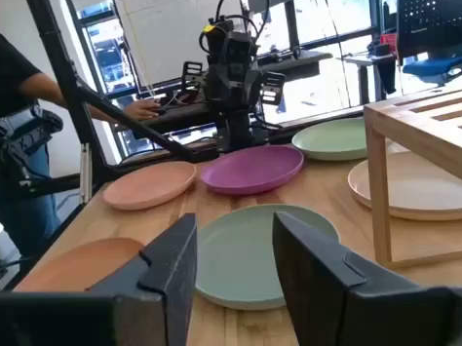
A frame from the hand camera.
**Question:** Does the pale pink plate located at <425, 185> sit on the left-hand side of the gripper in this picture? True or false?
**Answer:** false

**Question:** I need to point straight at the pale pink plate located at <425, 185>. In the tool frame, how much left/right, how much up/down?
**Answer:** 11.6 in to the right, then 4.6 in down

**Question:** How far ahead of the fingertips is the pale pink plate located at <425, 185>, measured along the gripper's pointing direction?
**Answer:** 12.2 in

